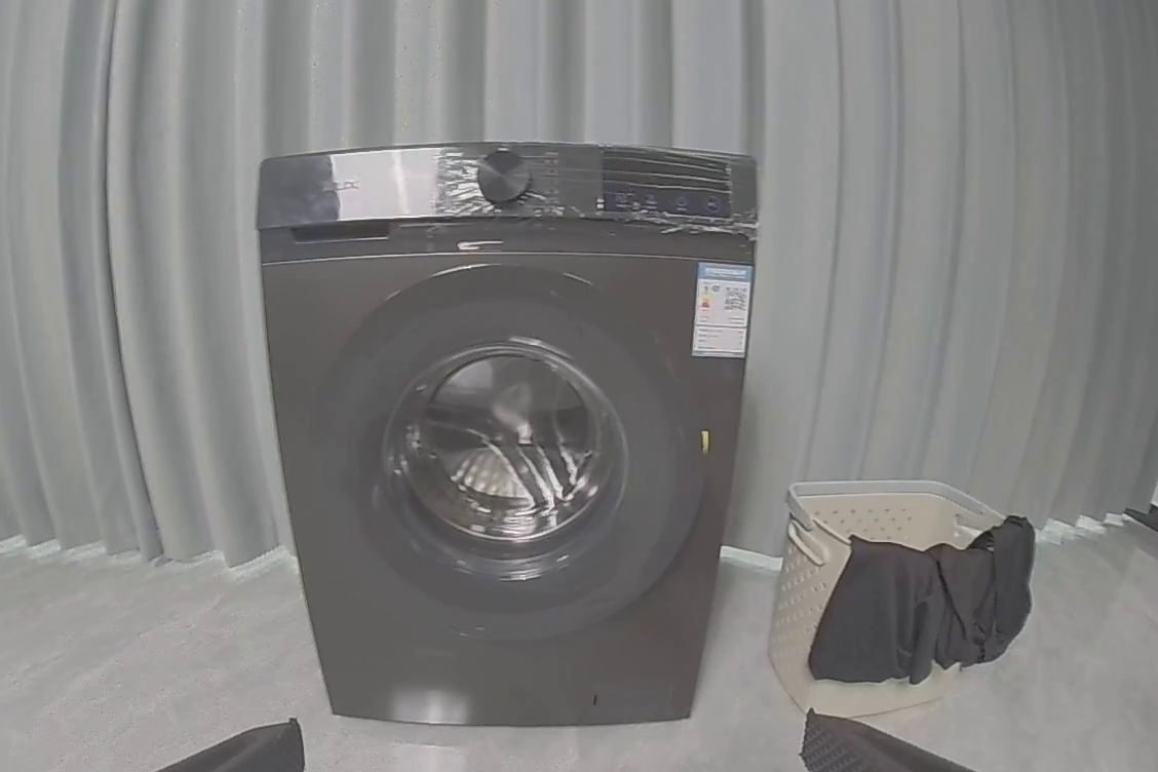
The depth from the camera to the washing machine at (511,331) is 61.1 cm.
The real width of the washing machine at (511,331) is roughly 58.4 cm.
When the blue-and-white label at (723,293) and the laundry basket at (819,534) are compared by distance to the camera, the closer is the blue-and-white label.
